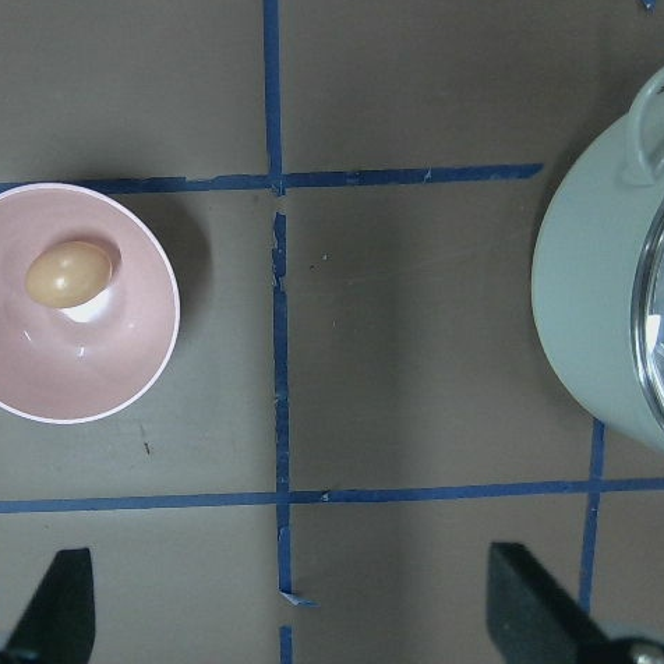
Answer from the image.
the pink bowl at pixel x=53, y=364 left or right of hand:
left
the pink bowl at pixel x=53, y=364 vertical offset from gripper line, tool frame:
0.3cm up
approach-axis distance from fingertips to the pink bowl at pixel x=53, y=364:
29.3cm
